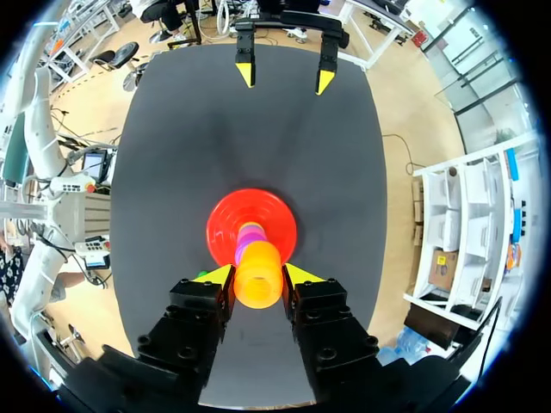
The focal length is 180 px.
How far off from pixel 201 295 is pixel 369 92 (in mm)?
581

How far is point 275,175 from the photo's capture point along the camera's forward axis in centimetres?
35.9

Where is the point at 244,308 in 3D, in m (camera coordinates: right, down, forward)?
(-0.045, 0.228, 0.337)

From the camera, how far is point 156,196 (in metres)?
0.340

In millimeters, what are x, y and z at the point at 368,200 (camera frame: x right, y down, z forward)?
(233, 0, 367)

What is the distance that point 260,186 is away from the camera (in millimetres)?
355

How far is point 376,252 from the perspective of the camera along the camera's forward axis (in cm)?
36.0

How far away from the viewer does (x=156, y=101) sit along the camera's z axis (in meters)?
0.352

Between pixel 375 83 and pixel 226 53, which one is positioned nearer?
pixel 226 53

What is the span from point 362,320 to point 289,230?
12.96 inches

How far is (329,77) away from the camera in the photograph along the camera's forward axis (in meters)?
0.175

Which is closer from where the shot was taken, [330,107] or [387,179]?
[330,107]

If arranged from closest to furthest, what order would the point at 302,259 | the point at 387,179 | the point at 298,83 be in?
the point at 302,259 → the point at 298,83 → the point at 387,179

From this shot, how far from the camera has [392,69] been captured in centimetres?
122.1

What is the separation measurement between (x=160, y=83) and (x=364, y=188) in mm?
586

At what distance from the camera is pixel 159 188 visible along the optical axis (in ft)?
1.122

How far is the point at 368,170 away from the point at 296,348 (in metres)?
0.467

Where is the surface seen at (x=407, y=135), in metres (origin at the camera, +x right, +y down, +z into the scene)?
(1.257, -0.580, 1.163)

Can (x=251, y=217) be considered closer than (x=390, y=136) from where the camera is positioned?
Yes

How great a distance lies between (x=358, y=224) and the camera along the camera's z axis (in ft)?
1.188

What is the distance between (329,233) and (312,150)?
0.587 ft

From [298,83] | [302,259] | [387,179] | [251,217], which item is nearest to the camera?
[251,217]

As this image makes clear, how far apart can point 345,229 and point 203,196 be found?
302mm
